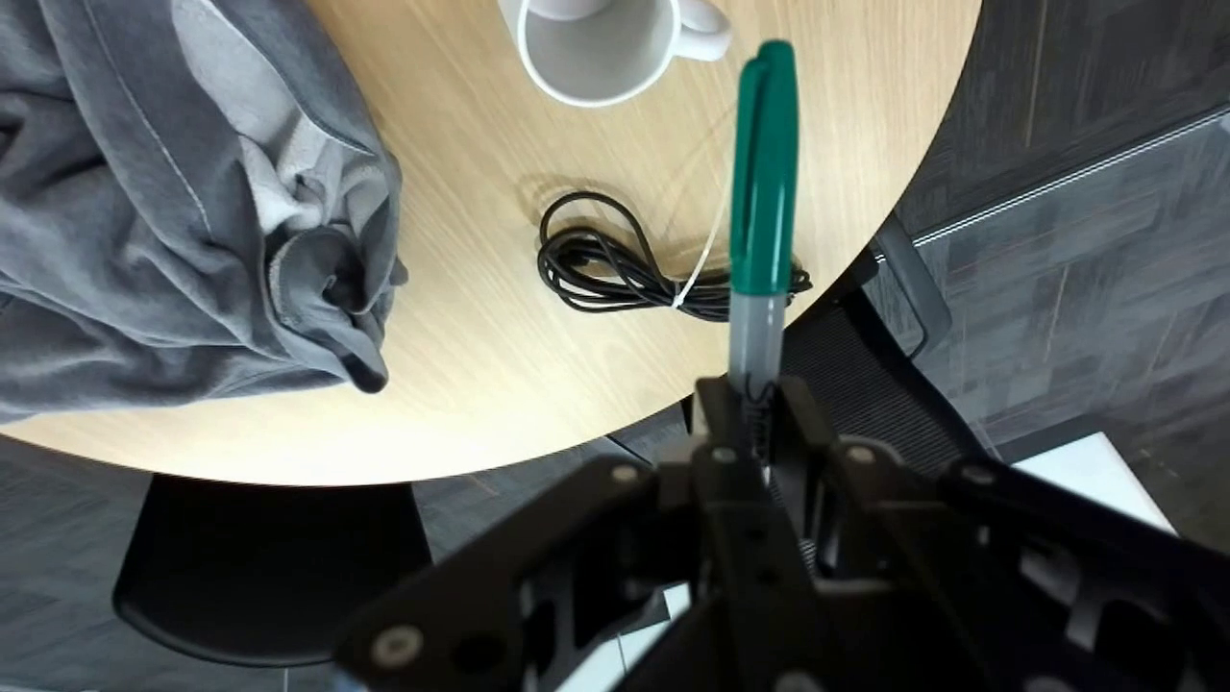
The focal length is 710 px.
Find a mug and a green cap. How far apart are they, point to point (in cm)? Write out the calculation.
Mug: pixel (600, 46), depth ≈ 42.7 cm
Green cap: pixel (766, 135), depth ≈ 14.4 cm
Gap in the image plane ≈ 14.6 cm
Depth gap = 42.7 − 14.4 = 28.3 cm
Distance = √(gap in the image plane² + depth gap²) = √(14.6² + 28.3²) = 31.8 cm
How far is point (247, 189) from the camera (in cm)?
47.2
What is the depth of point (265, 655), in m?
1.064
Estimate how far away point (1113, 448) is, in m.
3.565
